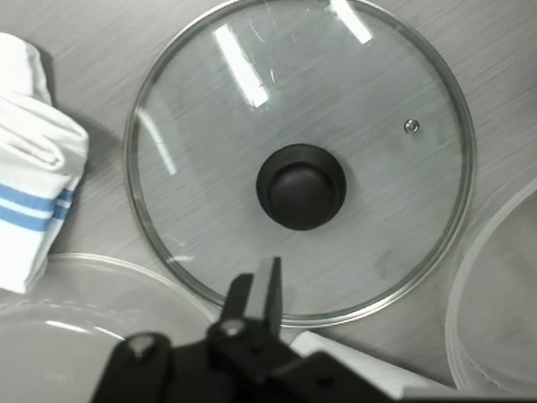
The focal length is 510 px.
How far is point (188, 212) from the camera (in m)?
0.380
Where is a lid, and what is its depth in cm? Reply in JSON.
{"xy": [299, 137], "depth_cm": 36.1}
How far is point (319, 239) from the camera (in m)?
0.389
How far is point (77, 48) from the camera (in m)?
0.337
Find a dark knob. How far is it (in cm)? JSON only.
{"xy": [302, 182], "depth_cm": 31.0}
